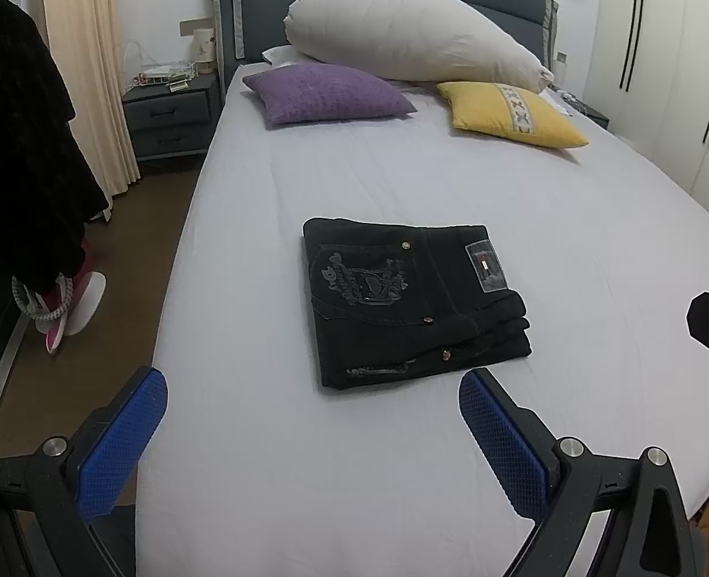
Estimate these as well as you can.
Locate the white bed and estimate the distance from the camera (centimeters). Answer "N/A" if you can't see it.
x=381, y=503, 26.6 centimeters
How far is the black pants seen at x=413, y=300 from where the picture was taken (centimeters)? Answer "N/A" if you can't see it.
39.8 centimeters.
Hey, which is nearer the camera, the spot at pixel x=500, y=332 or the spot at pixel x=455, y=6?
The spot at pixel x=500, y=332.
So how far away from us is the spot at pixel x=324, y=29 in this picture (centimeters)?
100.8 centimeters.
